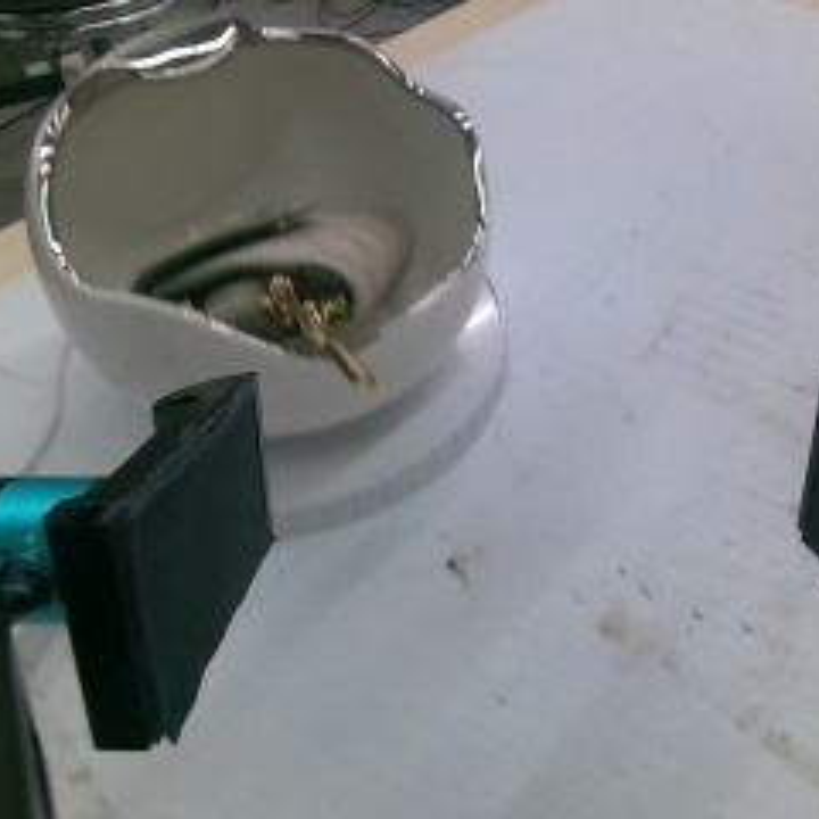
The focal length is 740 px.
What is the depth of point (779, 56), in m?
0.48
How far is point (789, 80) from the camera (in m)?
0.45
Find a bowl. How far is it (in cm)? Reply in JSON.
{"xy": [250, 155], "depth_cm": 26.7}
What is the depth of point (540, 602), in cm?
22.4
